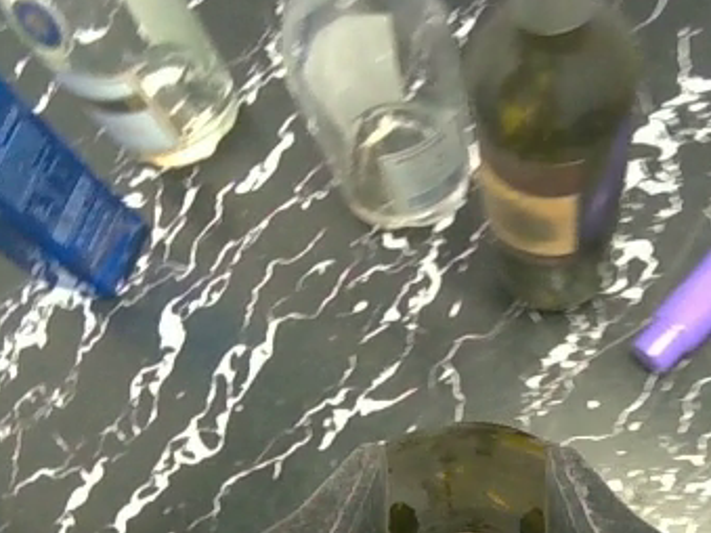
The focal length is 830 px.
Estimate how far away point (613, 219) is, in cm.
41.4
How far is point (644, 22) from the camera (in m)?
0.56
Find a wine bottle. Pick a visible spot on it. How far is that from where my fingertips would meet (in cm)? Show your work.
Where the fingertips would meet: at (469, 468), depth ~ 14.9 cm
Wine bottle: at (552, 61), depth ~ 30.8 cm
Forward = object depth - fingertip depth = 30.8 - 14.9 = 15.9 cm
Right of the fingertips ~ 3.0 cm
Down from the fingertips ~ -13.1 cm
Distance = sqrt(forward**2 + right**2 + down**2) = sqrt(15.9**2 + 3.0**2 + (-13.1)**2) = 20.8 cm
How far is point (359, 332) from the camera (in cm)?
50.9
